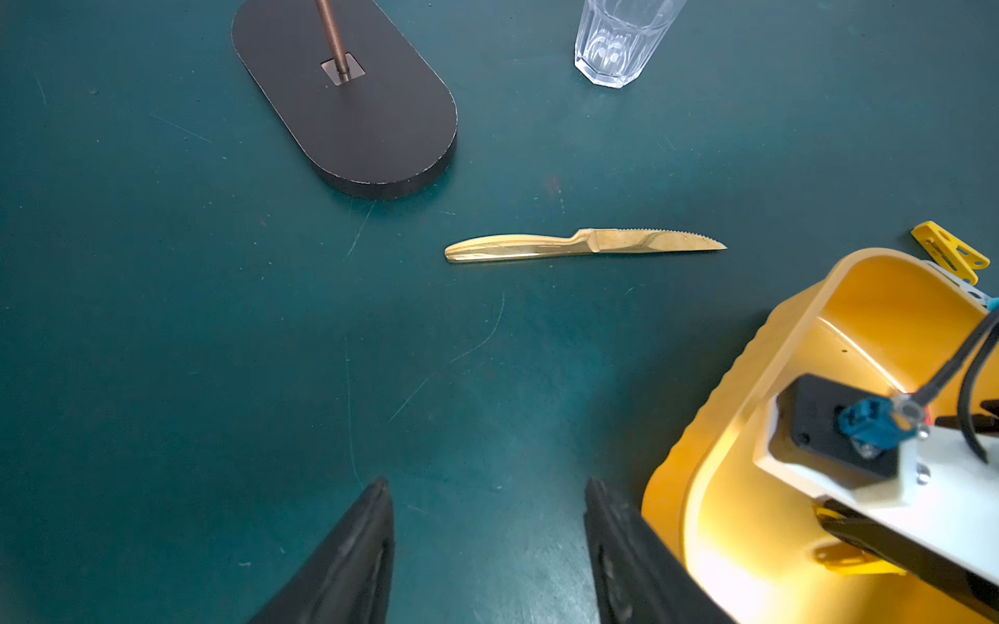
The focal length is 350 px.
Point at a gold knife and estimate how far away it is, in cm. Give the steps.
Location: (591, 241)
Edges: (445, 249), (705, 236)
Size in the image = √((705 − 445)² + (249 − 236)²) = 260 px
Real size ≈ 20.3 cm
Depth = focal length × real size / size in the image = 350 × 20.3 / 260 = 27.3 cm
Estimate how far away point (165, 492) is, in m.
0.19
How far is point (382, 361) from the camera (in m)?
0.22
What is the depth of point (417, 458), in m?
0.20
